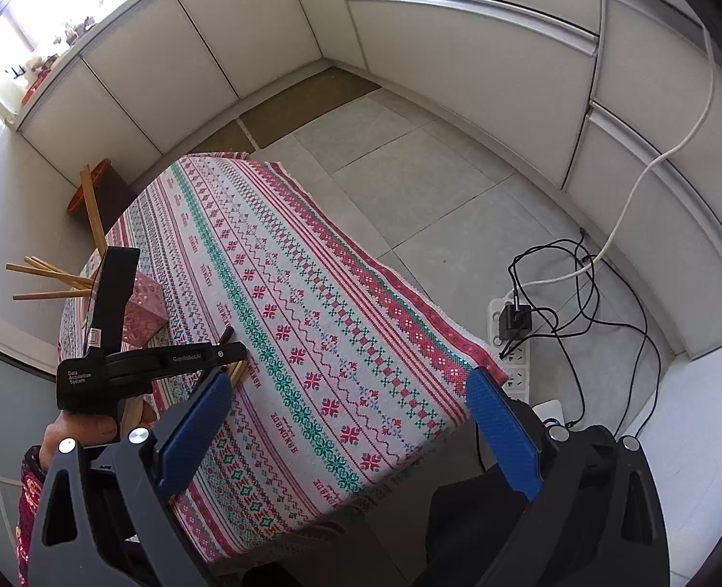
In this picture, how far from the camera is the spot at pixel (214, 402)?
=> 89 mm
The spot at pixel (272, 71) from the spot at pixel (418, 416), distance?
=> 1320 mm
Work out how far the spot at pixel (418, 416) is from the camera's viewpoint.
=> 215 mm
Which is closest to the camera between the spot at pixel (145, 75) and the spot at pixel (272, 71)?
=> the spot at pixel (145, 75)
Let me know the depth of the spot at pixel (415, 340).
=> 244 mm
